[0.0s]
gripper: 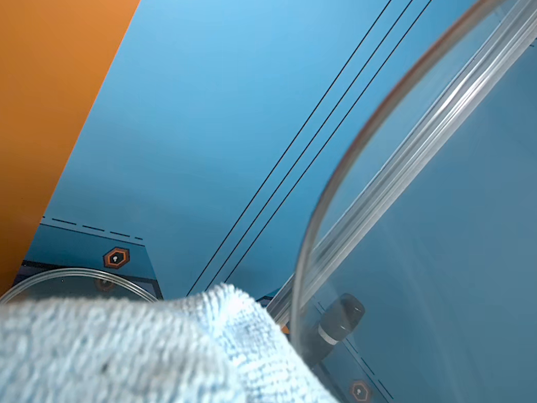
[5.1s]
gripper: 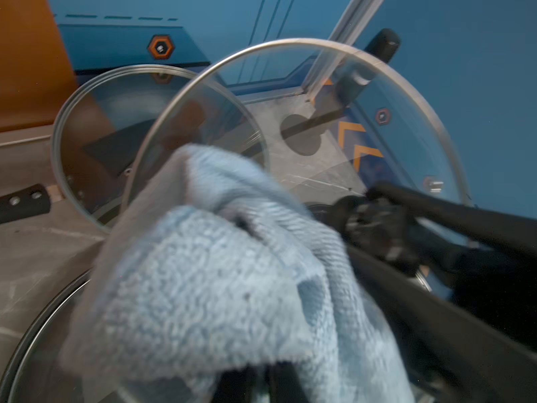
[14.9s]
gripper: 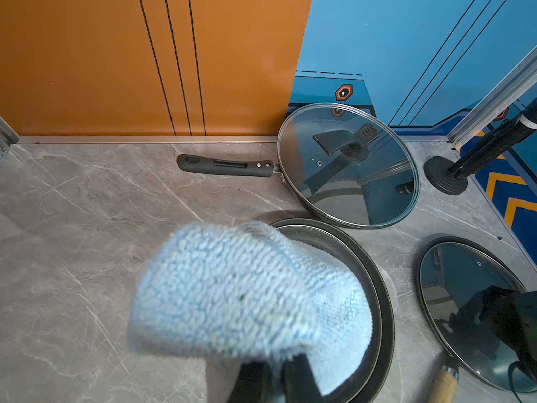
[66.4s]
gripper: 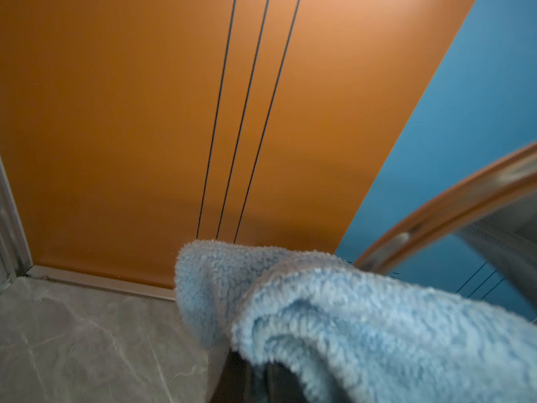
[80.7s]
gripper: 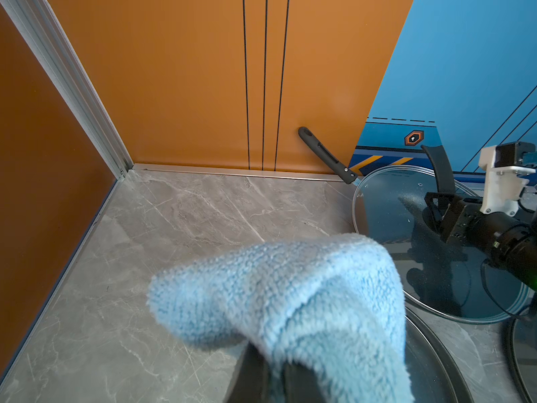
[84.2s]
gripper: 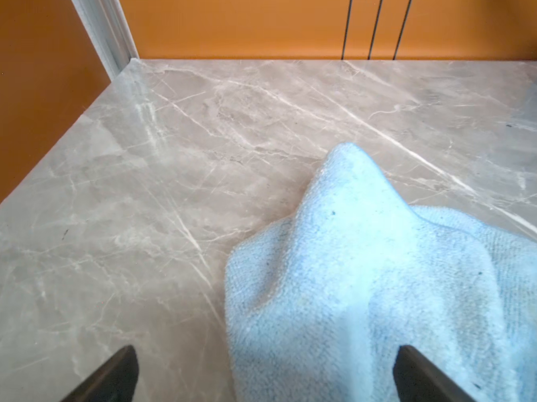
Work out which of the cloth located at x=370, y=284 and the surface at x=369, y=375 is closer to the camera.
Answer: That's the surface at x=369, y=375.
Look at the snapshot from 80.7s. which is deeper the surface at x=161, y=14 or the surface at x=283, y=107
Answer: The surface at x=283, y=107, by depth.
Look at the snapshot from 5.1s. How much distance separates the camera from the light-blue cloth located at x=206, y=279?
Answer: Roughly 6 centimetres from the viewpoint.
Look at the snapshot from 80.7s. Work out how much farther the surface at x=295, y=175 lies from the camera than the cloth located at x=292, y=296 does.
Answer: 54 centimetres more distance.
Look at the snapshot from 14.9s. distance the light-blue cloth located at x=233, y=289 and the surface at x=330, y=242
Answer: Somewhere around 39 centimetres.
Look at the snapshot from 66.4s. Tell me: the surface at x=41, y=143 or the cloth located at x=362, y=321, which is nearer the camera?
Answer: The cloth located at x=362, y=321.
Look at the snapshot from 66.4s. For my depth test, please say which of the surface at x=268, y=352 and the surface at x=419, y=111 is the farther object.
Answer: The surface at x=419, y=111 sits farther back.
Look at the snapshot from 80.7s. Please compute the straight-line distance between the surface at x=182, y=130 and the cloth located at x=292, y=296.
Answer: Best guess: 56 centimetres.
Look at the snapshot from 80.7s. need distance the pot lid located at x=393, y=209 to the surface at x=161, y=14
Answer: About 58 centimetres, straight-line.
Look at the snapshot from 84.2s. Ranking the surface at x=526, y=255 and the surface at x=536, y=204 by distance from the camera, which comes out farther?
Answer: It's the surface at x=536, y=204.
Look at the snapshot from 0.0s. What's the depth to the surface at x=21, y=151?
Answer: 36 centimetres or so.
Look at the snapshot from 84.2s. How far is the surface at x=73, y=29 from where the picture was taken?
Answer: Approximately 35 centimetres.
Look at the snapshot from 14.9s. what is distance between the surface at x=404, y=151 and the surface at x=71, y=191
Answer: My estimate is 69 centimetres.
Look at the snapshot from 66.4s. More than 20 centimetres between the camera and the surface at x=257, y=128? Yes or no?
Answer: yes
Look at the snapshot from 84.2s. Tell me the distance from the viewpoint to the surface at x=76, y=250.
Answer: The camera is 20 centimetres from the surface at x=76, y=250.
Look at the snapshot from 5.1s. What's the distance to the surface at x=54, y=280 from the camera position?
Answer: The surface at x=54, y=280 sits about 30 centimetres away.
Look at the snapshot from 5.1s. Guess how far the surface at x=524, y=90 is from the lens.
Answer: Somewhere near 40 centimetres.
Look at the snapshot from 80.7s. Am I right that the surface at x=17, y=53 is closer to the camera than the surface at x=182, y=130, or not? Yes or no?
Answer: yes
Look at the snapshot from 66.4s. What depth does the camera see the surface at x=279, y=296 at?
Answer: Roughly 7 centimetres.
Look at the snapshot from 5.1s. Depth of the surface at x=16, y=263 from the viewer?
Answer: I'd estimate 29 centimetres.
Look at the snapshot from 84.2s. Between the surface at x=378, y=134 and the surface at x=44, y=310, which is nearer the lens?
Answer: Pretty sure it's the surface at x=44, y=310.
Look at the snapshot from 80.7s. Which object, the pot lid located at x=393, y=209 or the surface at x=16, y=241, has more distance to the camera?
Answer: The farther one is the pot lid located at x=393, y=209.
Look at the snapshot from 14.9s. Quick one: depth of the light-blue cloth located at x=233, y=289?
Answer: Estimated at 7 centimetres.
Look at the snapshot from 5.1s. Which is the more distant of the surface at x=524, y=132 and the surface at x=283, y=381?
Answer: The surface at x=524, y=132.
